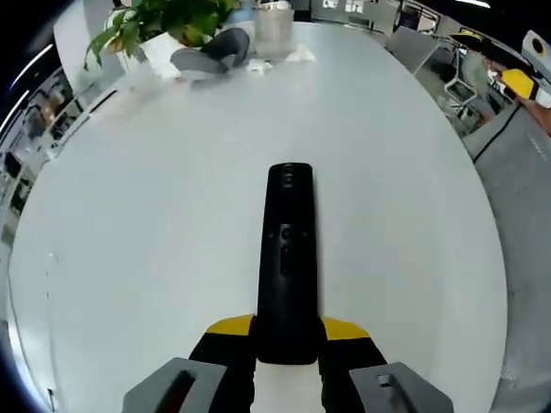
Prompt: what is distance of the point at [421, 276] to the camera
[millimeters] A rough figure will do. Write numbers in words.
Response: one hundred twenty-two millimetres

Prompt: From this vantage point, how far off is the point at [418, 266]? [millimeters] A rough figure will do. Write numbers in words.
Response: one hundred twenty-six millimetres

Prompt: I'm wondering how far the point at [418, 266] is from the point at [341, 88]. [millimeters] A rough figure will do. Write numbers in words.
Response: two hundred seventy-eight millimetres

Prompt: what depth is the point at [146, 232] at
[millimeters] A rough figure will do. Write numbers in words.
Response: one hundred fifty-six millimetres

